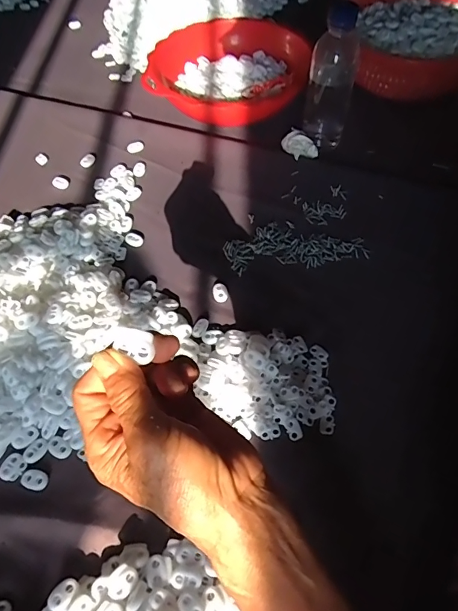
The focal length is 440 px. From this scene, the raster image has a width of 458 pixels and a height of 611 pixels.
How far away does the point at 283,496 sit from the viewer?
0.349 metres

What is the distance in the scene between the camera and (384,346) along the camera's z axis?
451mm

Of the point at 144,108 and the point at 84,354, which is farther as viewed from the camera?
the point at 144,108

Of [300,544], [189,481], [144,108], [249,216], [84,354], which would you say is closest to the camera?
[189,481]

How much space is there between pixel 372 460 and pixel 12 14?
1.067 metres

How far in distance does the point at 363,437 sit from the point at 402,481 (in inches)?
1.86

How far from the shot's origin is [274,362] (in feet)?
1.380

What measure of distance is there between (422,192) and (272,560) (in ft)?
1.621

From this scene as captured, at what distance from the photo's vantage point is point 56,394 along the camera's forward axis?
397 millimetres

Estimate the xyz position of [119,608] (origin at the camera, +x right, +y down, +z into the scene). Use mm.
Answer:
(-77, 212, 307)

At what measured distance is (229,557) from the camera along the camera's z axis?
203 millimetres

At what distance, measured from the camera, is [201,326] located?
0.446m

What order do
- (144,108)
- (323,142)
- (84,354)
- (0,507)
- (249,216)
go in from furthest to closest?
(144,108)
(323,142)
(249,216)
(84,354)
(0,507)

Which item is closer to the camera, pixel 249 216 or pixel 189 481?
pixel 189 481

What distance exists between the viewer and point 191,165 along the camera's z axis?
598 millimetres

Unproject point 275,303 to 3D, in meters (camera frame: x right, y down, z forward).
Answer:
(0.049, -0.002, 0.466)

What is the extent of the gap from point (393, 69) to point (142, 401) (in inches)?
23.35

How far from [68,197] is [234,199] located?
21.6cm

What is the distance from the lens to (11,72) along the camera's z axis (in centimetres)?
79.3

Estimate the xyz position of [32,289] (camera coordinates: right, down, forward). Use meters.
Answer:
(-0.207, -0.017, 0.462)

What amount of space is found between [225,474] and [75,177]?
499mm

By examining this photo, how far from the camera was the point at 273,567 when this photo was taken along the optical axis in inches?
8.28

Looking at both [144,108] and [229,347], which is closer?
[229,347]
